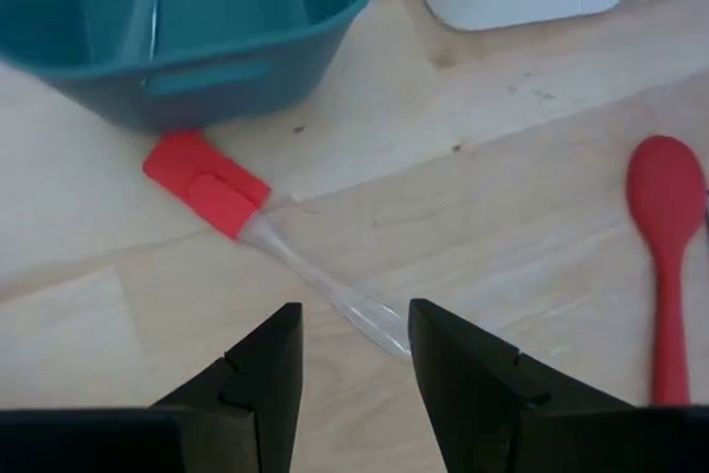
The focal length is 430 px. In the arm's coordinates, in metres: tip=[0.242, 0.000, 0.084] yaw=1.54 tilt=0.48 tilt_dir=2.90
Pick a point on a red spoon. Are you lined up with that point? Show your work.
Red spoon: at (667, 181)
Going straight down, the gripper lands at: (316, 304)
Offset right in the image ≈ 0.189 m
Offset up in the image ≈ 0.063 m
Image right, in the arm's axes = (cos(yaw), sin(yaw)) = (cos(1.54), sin(1.54)) = (0.031, 1.000)
Image up, in the arm's axes = (-sin(yaw), cos(yaw)) = (-1.000, 0.031)
Move = offset right * image right + offset up * image up = 0.189 * (0.031, 1.000) + 0.063 * (-1.000, 0.031) = (-0.057, 0.191) m
Target = tip + move = (0.242, 0.000) + (-0.057, 0.191) = (0.185, 0.191) m
Distance to move = sqrt((-0.057)^2 + 0.191^2) = 0.199 m
Lined up (within 0.02 m)? 0.199 >= 0.02, so no
